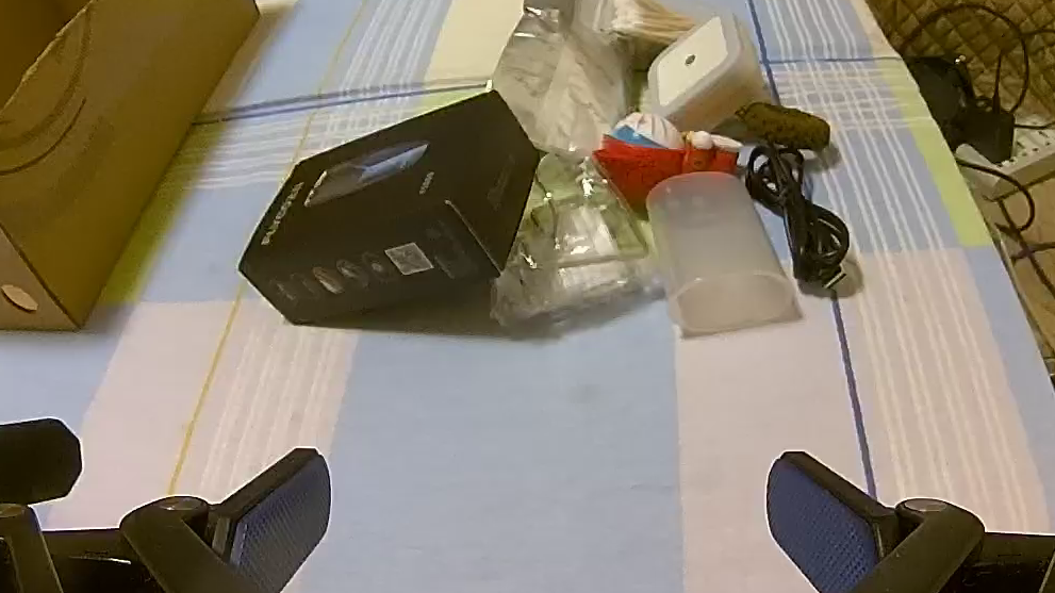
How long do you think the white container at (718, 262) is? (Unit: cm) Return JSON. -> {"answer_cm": 7.6}
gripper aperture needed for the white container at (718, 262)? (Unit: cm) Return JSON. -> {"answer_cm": 5.2}
